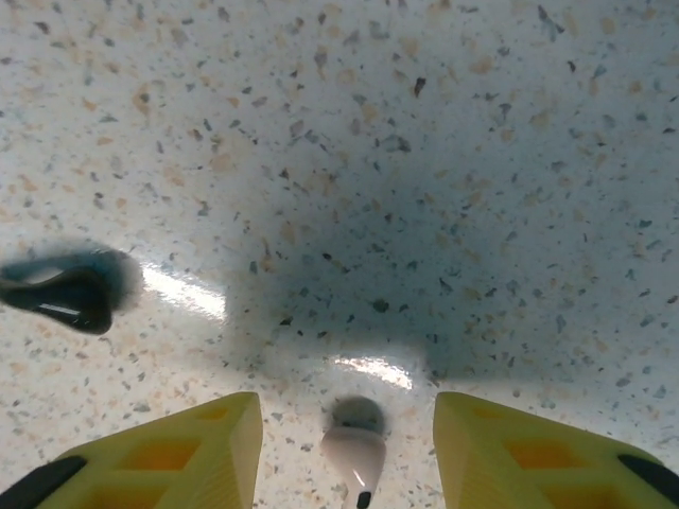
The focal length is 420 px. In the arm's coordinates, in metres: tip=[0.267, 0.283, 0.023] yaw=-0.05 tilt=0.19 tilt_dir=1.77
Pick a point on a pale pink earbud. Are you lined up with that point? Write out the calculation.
Pale pink earbud: pixel (353, 451)
Where the gripper would land: (349, 383)
Gap right in the image ≈ 0.001 m
Gap up in the image ≈ -0.015 m
Image right, in the arm's axes = (cos(yaw), sin(yaw)) = (cos(-0.05), sin(-0.05)) = (0.999, -0.050)
Image up, in the arm's axes = (-sin(yaw), cos(yaw)) = (0.050, 0.999)
Move = gap right * image right + gap up * image up = 0.001 * (0.999, -0.050) + (-0.015) * (0.050, 0.999) = (0.000, -0.015) m
Goal = tip + move = (0.267, 0.283) + (0.000, -0.015) = (0.267, 0.268) m
Distance to move = sqrt(0.000^2 + (-0.015)^2) = 0.015 m
Lined up (within 0.02 m)? 0.015 < 0.02, so yes
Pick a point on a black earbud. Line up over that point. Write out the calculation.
Black earbud: pixel (65, 293)
Where the gripper would land: (349, 383)
Gap right in the image ≈ -0.063 m
Gap up in the image ≈ 0.027 m
Image right, in the arm's axes = (cos(yaw), sin(yaw)) = (cos(-0.05), sin(-0.05)) = (0.999, -0.050)
Image up, in the arm's axes = (-sin(yaw), cos(yaw)) = (0.050, 0.999)
Move = gap right * image right + gap up * image up = -0.063 * (0.999, -0.050) + 0.027 * (0.050, 0.999) = (-0.062, 0.030) m
Goal = tip + move = (0.267, 0.283) + (-0.062, 0.030) = (0.205, 0.313) m
Distance to move = sqrt((-0.062)^2 + 0.030^2) = 0.069 m
Lined up before the move (within 0.02 m)? 0.069 >= 0.02, so no
